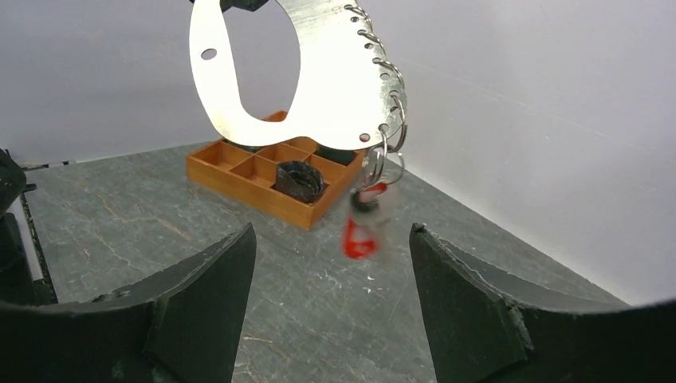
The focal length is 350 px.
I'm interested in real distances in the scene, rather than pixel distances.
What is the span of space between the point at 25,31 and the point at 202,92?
0.630 m

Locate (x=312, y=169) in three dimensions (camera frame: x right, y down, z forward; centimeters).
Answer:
(-4.3, -4.1, 61.9)

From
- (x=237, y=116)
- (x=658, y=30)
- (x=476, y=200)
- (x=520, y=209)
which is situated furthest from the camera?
(x=476, y=200)

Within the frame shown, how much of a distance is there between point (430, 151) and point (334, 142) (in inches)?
29.04

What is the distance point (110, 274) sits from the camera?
0.437 m

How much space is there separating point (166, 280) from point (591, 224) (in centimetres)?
74.1

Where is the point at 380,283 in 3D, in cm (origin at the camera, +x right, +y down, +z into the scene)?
(6.6, 13.6, 51.4)

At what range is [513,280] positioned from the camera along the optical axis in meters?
0.088

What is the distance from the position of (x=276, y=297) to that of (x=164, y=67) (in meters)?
0.547

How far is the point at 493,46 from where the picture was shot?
67.2 centimetres

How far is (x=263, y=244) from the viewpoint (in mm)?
537

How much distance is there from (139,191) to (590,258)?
2.698ft

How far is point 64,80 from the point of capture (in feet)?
2.004

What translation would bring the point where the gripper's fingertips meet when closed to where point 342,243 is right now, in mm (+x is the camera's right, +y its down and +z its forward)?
(12, 68, 425)

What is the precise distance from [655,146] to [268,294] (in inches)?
24.94

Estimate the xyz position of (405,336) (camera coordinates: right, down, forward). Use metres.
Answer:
(0.089, 0.185, 0.443)

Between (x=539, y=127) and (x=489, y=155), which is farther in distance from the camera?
(x=489, y=155)

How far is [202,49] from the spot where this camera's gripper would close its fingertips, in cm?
10.3

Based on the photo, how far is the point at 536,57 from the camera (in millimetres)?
626

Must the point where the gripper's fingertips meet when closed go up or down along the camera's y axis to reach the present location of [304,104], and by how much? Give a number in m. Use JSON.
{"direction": "up", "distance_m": 0.051}

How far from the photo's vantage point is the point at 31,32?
21.70 inches

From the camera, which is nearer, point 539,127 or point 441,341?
point 441,341

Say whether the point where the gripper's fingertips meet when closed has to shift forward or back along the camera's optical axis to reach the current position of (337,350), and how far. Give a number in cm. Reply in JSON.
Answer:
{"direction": "forward", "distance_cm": 26.0}

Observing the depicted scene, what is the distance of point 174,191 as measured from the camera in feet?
1.981

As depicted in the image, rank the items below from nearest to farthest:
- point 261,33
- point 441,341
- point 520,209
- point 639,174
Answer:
point 441,341 < point 639,174 < point 520,209 < point 261,33

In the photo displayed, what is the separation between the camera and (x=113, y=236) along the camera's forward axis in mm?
491
